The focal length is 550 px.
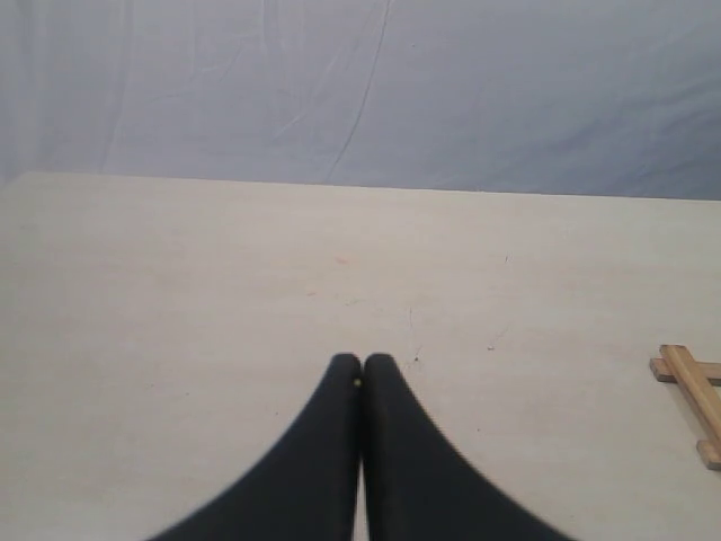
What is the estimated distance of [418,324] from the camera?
458 millimetres

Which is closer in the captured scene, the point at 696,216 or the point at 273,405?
the point at 273,405

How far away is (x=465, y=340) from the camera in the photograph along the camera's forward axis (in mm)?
441

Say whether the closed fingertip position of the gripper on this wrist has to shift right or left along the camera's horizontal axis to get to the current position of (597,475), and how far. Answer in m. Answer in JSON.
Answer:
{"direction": "right", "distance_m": 0.141}

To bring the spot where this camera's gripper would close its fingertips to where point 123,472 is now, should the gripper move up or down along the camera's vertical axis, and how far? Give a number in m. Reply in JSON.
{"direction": "down", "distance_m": 0.100}

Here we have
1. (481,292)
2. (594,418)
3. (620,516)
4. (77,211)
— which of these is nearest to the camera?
(620,516)

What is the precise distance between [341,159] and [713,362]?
0.521 metres

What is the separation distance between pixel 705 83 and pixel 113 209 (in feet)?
2.556

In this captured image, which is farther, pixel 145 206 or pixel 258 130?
pixel 258 130

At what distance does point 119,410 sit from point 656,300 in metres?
0.448

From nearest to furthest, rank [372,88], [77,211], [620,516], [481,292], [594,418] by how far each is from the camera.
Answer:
[620,516] → [594,418] → [481,292] → [77,211] → [372,88]

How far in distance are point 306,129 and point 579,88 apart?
14.88 inches

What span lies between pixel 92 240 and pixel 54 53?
32.7 centimetres

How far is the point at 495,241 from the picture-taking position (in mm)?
589

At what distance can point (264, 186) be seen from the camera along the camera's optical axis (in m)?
0.704

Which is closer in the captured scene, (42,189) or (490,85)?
(42,189)

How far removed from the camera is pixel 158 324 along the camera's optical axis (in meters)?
0.446

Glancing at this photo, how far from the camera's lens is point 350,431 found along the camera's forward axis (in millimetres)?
88

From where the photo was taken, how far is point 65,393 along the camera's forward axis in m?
0.378

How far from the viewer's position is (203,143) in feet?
2.581

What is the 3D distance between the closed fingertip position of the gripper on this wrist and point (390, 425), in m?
0.034

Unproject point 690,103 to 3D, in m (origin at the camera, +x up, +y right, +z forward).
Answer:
(0.195, 0.455, 0.770)

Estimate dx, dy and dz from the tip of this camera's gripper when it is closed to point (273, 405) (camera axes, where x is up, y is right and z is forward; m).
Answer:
(-0.075, -0.059, 0.254)

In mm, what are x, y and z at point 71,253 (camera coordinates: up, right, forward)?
(-7, -278, 542)

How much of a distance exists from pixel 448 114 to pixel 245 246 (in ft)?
1.215

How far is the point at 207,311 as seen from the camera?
18.24 inches

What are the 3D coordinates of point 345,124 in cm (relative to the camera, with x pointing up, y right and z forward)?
(17.0, -1.9, 77.9)
